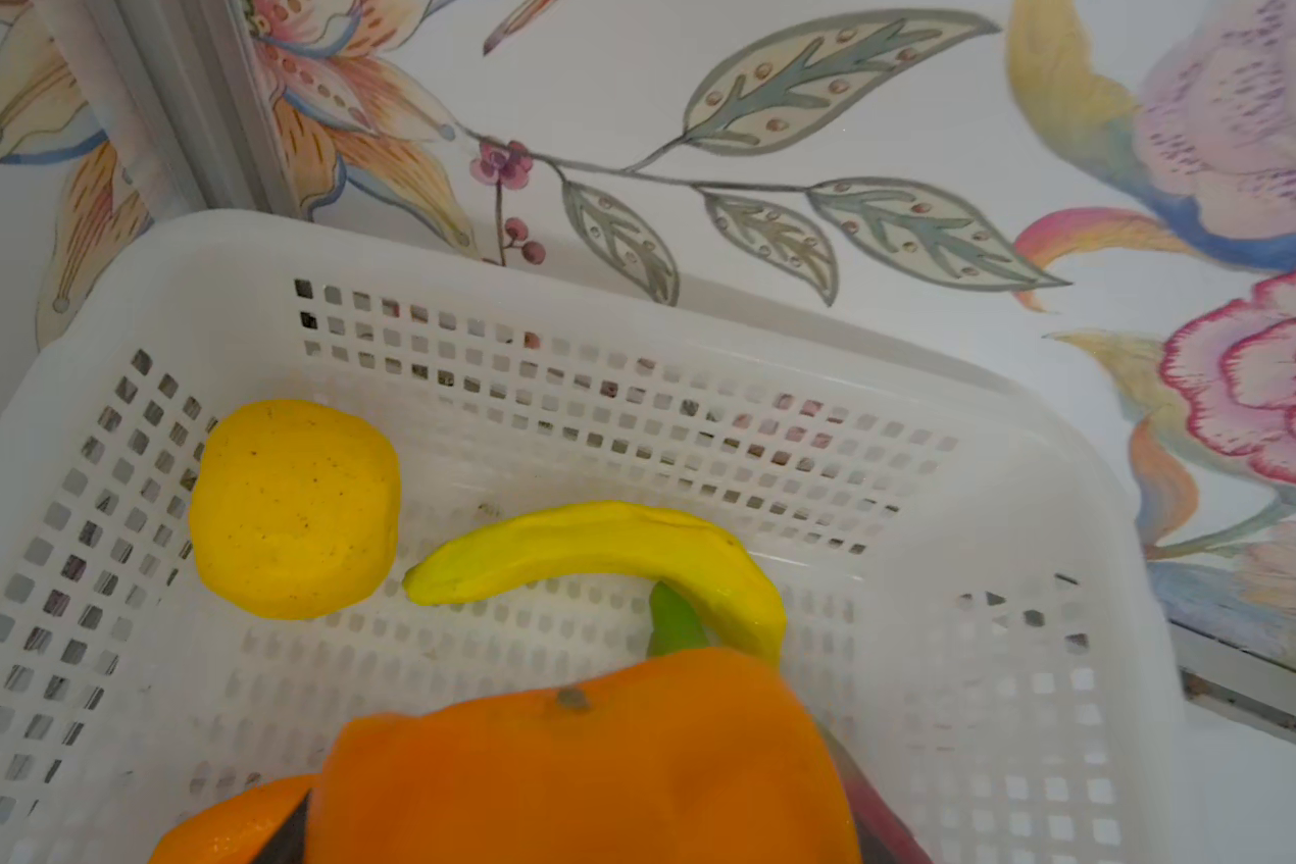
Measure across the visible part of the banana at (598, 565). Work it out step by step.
True span ~ 13.2 cm
Edge pixels: (452, 540), (780, 597)
Span in the image = sqrt((780 - 452)**2 + (597 - 540)**2) = 333 px
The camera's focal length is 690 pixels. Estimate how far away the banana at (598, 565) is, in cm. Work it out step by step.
Distance from the camera = focal length * true span / span in the image = 690 * 13.2 / 333 = 27.4 cm
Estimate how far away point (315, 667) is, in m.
0.27
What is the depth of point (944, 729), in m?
0.26
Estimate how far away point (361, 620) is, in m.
0.28
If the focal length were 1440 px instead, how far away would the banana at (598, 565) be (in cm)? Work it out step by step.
Distance from the camera = focal length * true span / span in the image = 1440 * 13.2 / 333 = 57.1 cm
